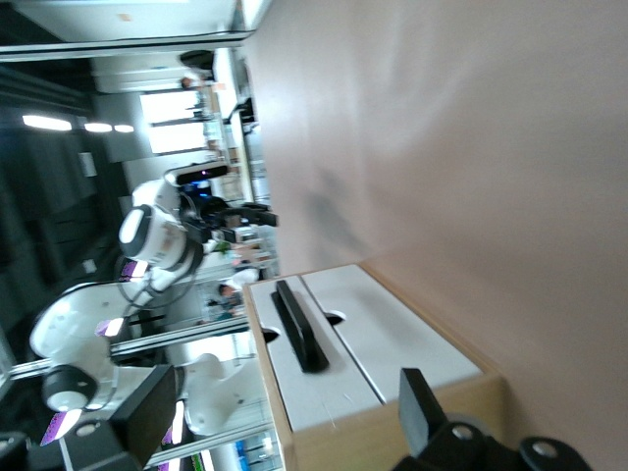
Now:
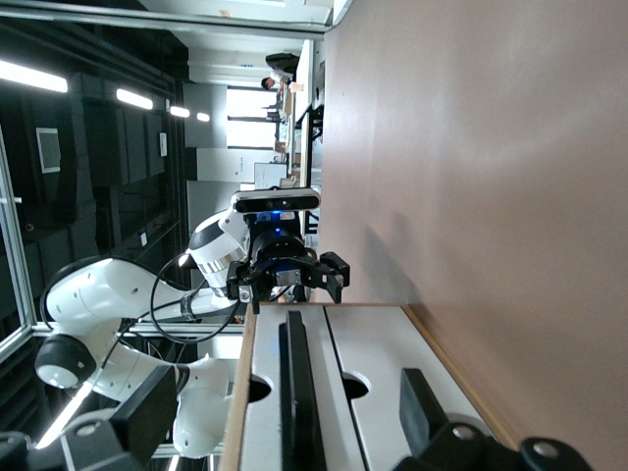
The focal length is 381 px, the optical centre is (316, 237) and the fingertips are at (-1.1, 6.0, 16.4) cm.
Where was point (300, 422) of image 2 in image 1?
[307, 339]
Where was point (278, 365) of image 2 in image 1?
[278, 318]
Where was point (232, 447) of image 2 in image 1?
[266, 367]
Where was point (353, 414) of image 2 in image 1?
[337, 333]
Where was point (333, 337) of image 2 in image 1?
[311, 293]
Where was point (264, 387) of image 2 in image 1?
[273, 334]
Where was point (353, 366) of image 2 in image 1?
[331, 307]
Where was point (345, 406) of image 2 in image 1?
[331, 330]
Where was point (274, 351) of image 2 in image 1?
[272, 311]
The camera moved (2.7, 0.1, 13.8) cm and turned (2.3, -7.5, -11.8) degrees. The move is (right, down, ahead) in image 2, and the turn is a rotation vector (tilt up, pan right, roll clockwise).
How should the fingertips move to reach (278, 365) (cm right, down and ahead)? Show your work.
In image 1: (278, 318)
Lens distortion: small
Without the rotation = (278, 318) rotated by (-2.3, 7.5, 11.8) degrees = (310, 329)
Shift in y = 329 - 365 = -36 px
Pixels from centre = 329 - 237 = 92 px
Depth = (focal length * move down - pixels from centre * move ahead) / shift = (381 * 0.1 - 92 * 13.8) / (-36) = (38.1 - 1269.6) / (-36) = -1231.5 / (-36) = 34.2 cm
Right of the camera = (x - centre x) * depth / focal length = (278 - 316) * 34.2 / 381 = -3.4 cm
Down from the camera = (y - centre y) * depth / focal length = (365 - 237) * 34.2 / 381 = 11.5 cm
From the fingertips = (right, down, depth) - fingertips = (-3.4, 11.5, 34.2) - (-1.1, 6.0, 16.4) = (-2.3, 5.5, 17.8) cm
Between the fingers? no
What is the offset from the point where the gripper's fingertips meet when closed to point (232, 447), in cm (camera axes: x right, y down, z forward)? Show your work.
In image 1: (266, 367)
Lens distortion: small
Without the rotation = (266, 367) rotated by (-2.3, 7.5, 11.8) degrees = (288, 374)
Shift in y = 374 - 447 = -73 px
Pixels from centre = 374 - 237 = 137 px
Depth = (focal length * move down - pixels from centre * move ahead) / shift = (381 * 0.1 - 137 * 13.8) / (-73) = (38.1 - 1890.6) / (-73) = -1852.5 / (-73) = 25.4 cm
Right of the camera ~ -5.7 cm
Down from the camera ~ 14.3 cm
From the fingertips = (right, down, depth) - fingertips = (-5.7, 14.3, 25.4) - (-1.1, 6.0, 16.4) = (-4.6, 8.3, 9.0) cm
Between the fingers? no
